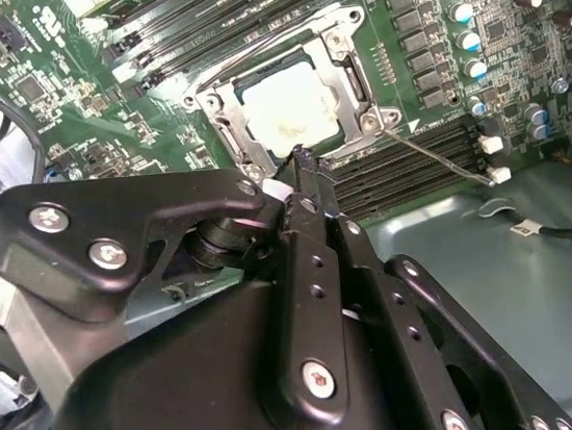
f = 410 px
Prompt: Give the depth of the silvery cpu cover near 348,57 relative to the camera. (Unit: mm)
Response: 202

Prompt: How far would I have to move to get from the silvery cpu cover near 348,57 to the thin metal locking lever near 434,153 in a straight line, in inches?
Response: 3

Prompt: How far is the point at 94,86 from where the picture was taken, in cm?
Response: 21

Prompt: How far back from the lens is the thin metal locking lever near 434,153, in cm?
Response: 23

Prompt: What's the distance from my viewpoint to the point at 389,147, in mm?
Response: 229

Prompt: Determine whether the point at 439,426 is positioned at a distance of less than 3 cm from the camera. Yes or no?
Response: No

